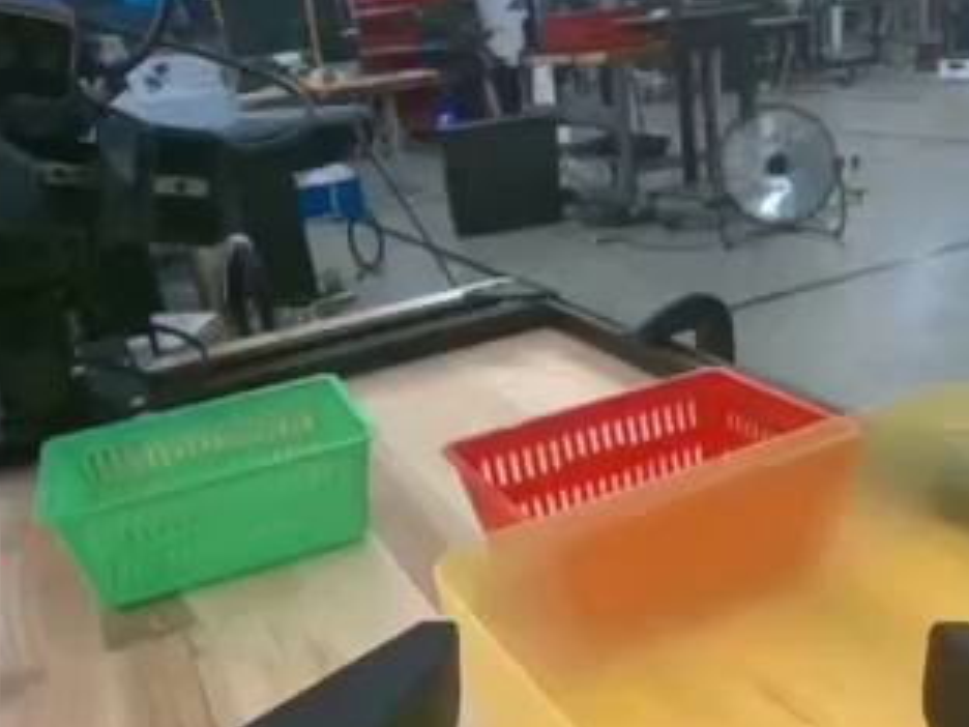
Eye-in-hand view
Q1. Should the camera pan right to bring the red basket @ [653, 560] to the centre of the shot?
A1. yes

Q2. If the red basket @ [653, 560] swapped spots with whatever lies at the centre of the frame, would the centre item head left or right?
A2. right

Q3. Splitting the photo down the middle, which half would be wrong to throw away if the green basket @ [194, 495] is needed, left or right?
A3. left

